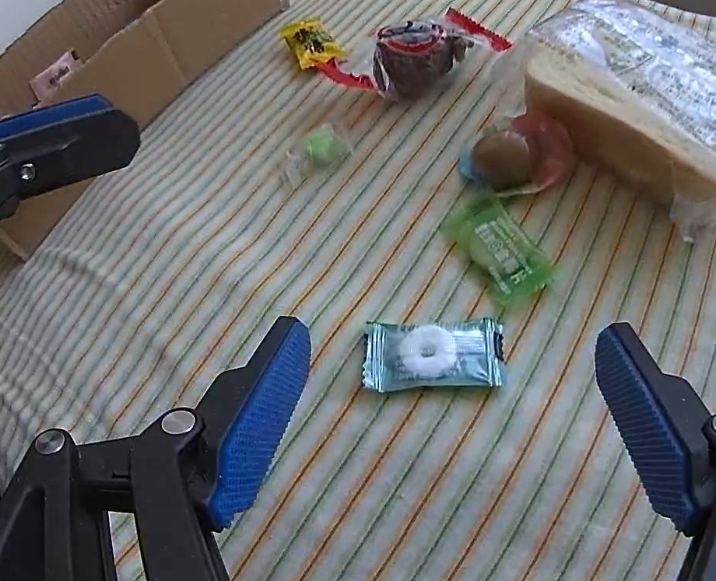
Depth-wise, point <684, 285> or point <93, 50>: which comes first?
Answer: Point <684, 285>.
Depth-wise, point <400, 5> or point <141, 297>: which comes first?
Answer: Point <141, 297>.
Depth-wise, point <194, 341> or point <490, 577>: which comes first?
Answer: Point <490, 577>.
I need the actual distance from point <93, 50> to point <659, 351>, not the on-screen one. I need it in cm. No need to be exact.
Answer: Approximately 45 cm.
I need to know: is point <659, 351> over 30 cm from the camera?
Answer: No.
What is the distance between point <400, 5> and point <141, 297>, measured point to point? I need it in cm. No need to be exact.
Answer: Approximately 23 cm.
